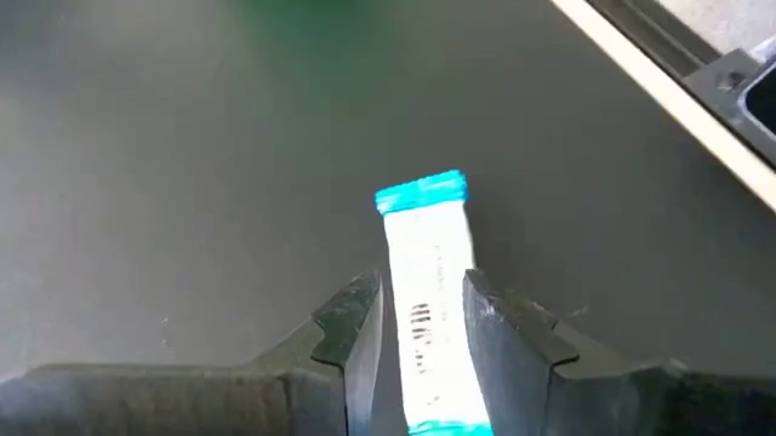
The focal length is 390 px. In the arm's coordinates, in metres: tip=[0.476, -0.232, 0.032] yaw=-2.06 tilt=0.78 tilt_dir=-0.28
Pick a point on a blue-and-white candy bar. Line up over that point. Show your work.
Blue-and-white candy bar: pixel (427, 302)
Where the gripper would land: (434, 304)
Offset right in the picture ≈ -0.003 m
Offset up in the picture ≈ 0.001 m
Picture right, in the arm's axes = (cos(yaw), sin(yaw)) = (cos(-2.06), sin(-2.06)) = (-0.470, -0.883)
Picture up, in the arm's axes = (-sin(yaw), cos(yaw)) = (0.883, -0.470)
Move = offset right × picture right + offset up × picture up = -0.003 × (-0.470, -0.883) + 0.001 × (0.883, -0.470) = (0.002, 0.002) m
Target = tip + move = (0.476, -0.232) + (0.002, 0.002) = (0.478, -0.230) m
Length of the move = √(0.002² + 0.002²) = 0.003 m
Already lined up (within 0.02 m)? 0.003 < 0.02, so yes
